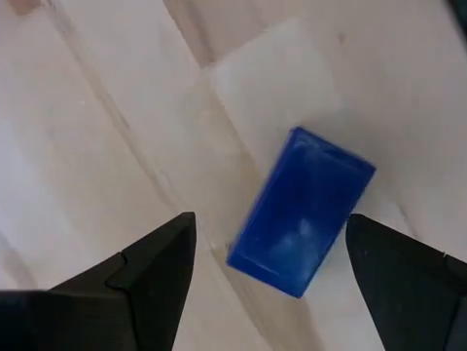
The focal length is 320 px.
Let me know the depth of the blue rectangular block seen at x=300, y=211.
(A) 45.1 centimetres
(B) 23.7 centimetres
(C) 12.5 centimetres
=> C
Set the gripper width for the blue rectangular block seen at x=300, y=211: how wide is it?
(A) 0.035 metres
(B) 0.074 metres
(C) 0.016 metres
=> A
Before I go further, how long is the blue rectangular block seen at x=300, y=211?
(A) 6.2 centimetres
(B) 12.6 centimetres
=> A
